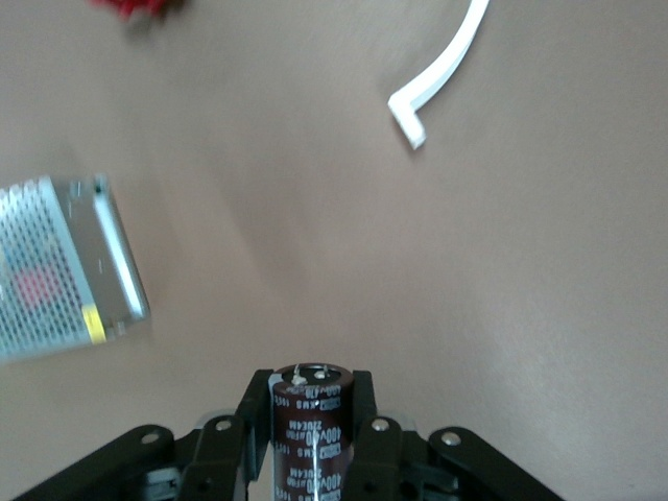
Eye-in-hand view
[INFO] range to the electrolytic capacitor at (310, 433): 13.2 cm.
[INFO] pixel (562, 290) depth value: 23.7 cm.
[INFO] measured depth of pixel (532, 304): 24.1 cm.
